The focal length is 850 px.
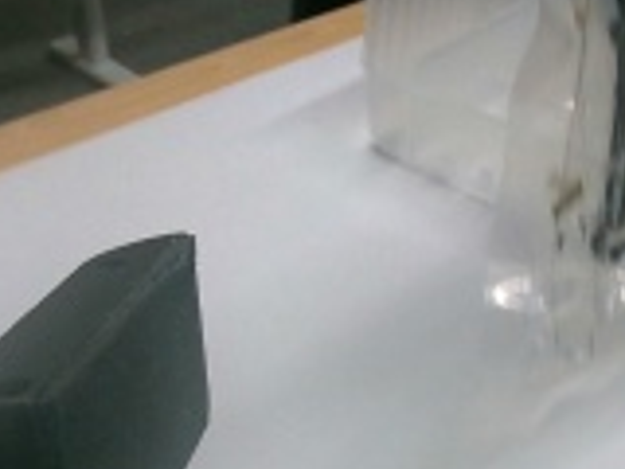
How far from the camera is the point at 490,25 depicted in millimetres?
505

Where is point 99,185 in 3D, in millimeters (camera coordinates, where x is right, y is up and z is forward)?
(-105, 23, 452)

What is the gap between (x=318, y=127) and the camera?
1.659ft

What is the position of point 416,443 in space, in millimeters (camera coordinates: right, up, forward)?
(39, -78, 311)

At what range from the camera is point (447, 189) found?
0.453 meters

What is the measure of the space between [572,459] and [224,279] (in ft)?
0.568

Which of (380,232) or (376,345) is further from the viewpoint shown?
(380,232)

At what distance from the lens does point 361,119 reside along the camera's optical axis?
1.691ft

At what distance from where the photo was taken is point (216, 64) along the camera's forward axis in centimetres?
59.6

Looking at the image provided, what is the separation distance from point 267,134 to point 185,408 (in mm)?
408

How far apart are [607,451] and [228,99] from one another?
1.056 feet

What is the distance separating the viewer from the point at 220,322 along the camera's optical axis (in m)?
0.368

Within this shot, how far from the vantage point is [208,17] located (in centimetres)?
217.5

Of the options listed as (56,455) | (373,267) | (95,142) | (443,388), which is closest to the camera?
(56,455)

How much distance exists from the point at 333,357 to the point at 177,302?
0.257m

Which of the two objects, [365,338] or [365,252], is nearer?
[365,338]

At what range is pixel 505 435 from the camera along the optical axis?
1.031 ft

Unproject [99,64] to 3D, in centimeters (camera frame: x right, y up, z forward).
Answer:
(-42.9, 34.5, 187.5)

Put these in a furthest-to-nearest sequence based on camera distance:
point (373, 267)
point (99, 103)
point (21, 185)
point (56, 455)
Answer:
1. point (99, 103)
2. point (21, 185)
3. point (373, 267)
4. point (56, 455)

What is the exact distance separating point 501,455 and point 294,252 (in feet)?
0.485

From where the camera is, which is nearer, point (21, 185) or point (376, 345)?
point (376, 345)

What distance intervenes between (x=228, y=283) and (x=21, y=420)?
318 millimetres

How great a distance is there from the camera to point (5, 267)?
0.396 metres
